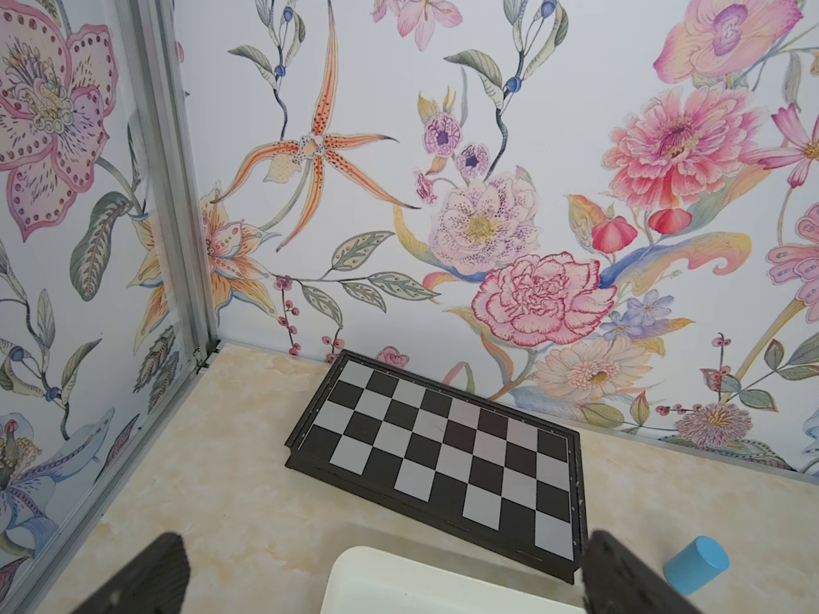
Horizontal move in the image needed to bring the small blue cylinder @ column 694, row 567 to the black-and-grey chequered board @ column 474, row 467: left.
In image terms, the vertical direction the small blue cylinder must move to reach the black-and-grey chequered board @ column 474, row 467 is up.
